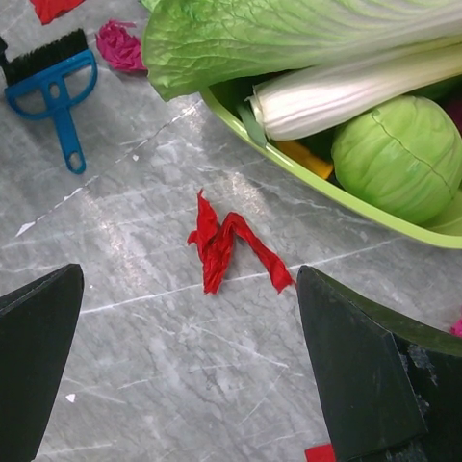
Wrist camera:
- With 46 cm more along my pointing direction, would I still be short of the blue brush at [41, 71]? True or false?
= False
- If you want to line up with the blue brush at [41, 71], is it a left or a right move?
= left
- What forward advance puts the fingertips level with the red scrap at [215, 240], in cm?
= 12.9
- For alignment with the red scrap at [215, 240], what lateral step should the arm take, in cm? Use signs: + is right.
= 1.6
